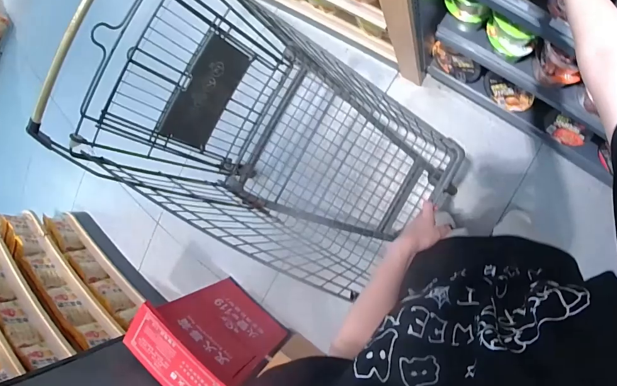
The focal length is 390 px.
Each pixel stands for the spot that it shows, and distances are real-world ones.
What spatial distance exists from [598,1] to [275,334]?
137.5 centimetres

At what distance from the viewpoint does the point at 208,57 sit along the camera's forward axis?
0.803m

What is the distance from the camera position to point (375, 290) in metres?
0.507

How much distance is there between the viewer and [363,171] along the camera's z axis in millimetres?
946

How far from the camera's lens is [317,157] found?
0.990 metres

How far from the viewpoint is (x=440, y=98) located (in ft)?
4.266

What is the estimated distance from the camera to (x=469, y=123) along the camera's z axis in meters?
1.270

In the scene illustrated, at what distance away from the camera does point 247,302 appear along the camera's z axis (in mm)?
1459

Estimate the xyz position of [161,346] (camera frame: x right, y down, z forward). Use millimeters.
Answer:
(-437, 435, 983)

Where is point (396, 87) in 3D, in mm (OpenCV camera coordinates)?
(310, -379, 1333)

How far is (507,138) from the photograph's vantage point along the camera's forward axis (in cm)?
121.2

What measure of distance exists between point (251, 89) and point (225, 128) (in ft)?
0.382

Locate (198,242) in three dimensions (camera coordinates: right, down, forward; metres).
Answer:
(-0.456, 0.208, 1.527)

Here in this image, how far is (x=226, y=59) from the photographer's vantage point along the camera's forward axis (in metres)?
0.844
